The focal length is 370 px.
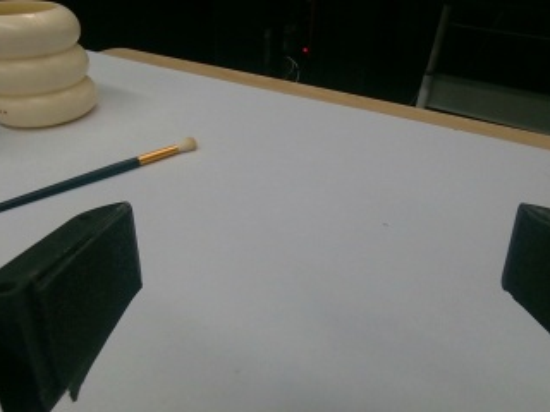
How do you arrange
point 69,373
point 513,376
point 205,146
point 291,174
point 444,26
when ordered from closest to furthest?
point 69,373, point 513,376, point 291,174, point 205,146, point 444,26

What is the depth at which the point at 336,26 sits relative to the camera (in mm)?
1665

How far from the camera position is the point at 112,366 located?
171 millimetres

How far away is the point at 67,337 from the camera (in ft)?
0.21

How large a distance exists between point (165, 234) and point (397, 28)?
1536 millimetres

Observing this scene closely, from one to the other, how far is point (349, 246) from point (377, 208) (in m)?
0.05

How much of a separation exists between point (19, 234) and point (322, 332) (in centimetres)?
20.0

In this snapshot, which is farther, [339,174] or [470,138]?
[470,138]

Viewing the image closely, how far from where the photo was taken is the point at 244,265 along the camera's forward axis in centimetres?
22.2

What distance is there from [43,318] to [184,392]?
0.12 metres

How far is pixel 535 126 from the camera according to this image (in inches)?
54.92

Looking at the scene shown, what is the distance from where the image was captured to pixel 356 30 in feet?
5.04

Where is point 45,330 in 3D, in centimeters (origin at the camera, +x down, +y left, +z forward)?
(2.0, 3.6, 6.0)

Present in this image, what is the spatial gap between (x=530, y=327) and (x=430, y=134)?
0.22 meters

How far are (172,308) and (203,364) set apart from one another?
0.04m

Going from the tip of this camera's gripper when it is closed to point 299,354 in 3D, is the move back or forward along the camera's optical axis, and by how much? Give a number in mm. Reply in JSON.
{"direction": "forward", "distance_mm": 63}

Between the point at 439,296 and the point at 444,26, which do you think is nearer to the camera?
the point at 439,296

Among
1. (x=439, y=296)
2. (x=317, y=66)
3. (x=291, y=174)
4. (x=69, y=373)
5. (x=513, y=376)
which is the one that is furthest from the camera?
(x=317, y=66)

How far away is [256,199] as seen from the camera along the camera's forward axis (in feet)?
0.90

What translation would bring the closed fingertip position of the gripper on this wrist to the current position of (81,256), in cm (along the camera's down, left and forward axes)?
(0.3, 4.8, -4.3)

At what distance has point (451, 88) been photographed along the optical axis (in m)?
1.48

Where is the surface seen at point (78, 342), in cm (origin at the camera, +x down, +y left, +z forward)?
(2.5, 3.5, 6.8)

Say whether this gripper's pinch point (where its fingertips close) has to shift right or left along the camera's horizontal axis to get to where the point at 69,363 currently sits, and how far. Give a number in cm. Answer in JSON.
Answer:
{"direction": "left", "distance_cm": 4.9}

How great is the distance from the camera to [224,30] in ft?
4.63

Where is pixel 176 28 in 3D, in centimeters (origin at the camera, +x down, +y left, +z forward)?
(-64.9, 35.9, 137.0)

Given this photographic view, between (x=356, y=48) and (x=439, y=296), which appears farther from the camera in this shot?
(x=356, y=48)

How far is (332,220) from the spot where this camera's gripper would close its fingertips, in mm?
146
